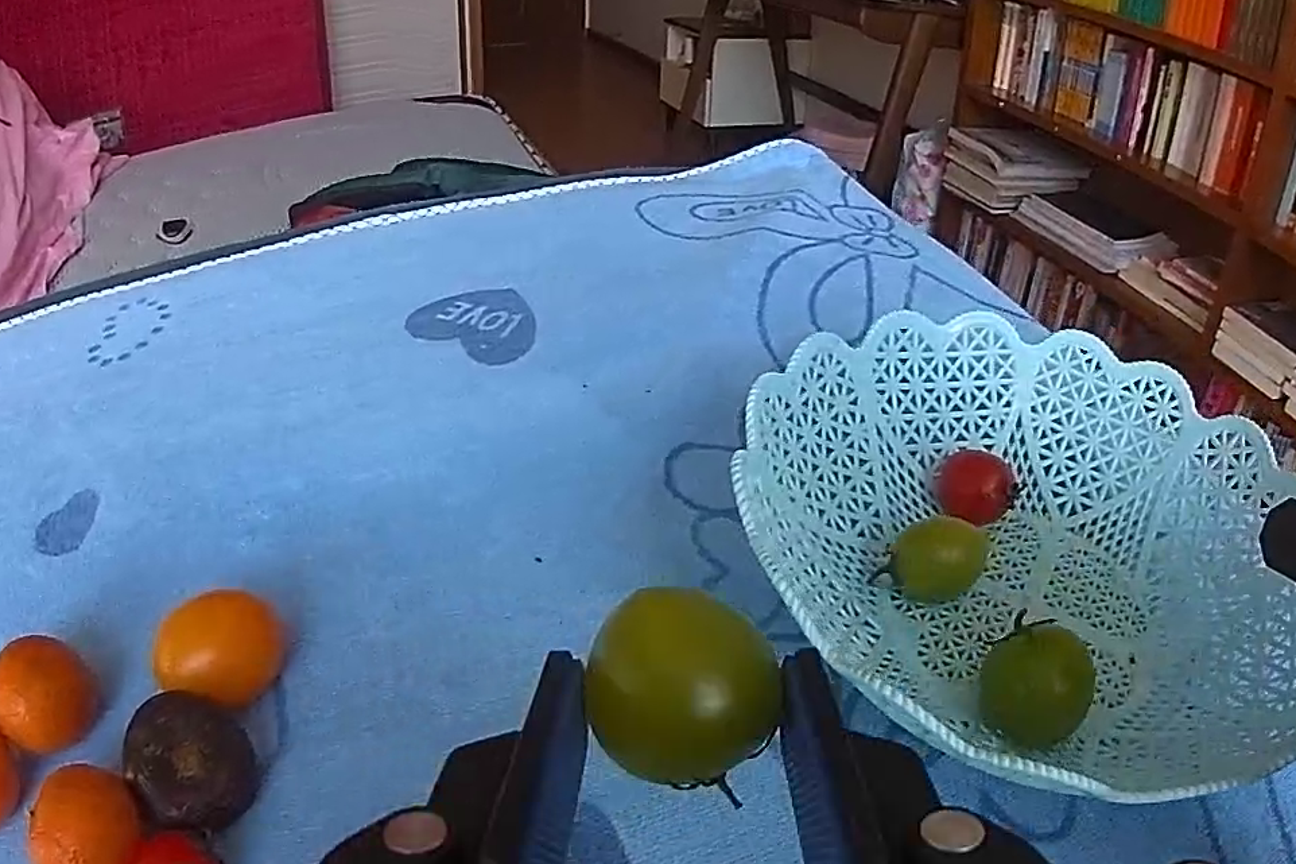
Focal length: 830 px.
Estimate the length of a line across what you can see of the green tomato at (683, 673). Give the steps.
Physical size ~ 2.9 cm
Edge pixels: (683, 588), (683, 783)
Size in pixels = 783 - 588 = 195 px
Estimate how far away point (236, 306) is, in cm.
40.9
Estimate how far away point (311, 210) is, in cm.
92.5
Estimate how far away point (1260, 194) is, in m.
1.074
